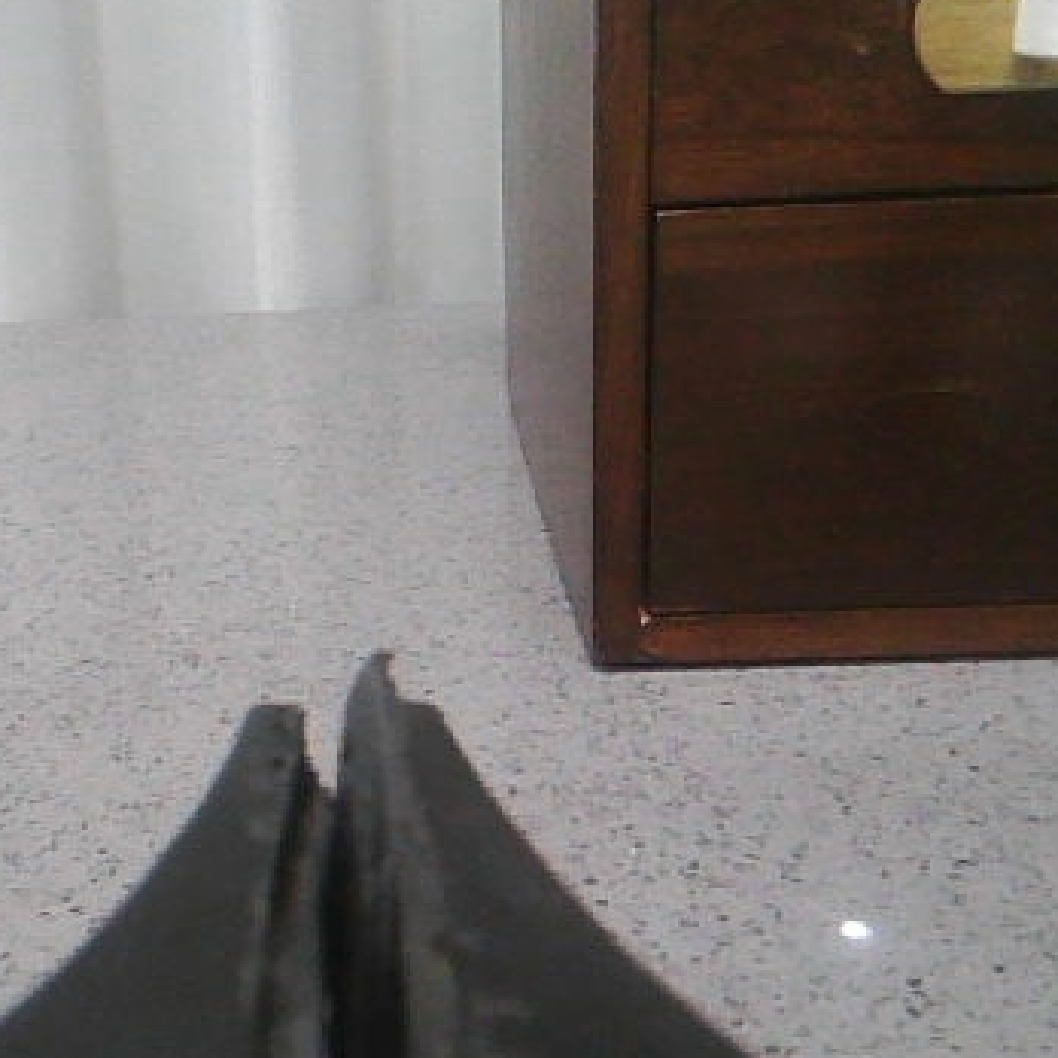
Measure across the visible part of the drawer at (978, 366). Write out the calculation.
Real span ~ 9.8 cm
Opposite edges: (974, 198), (985, 602)
Span in pixels = sqrt((985 - 974)**2 + (602 - 198)**2) = 404 px
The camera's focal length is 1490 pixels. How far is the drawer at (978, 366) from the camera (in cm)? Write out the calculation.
Distance = focal length * real span / span in pixels = 1490 * 9.8 / 404 = 36.1 cm
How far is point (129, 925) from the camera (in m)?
0.080
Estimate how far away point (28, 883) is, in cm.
29.9
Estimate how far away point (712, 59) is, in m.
0.325
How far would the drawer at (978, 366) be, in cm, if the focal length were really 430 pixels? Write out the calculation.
Distance = focal length * real span / span in pixels = 430 * 9.8 / 404 = 10.4 cm
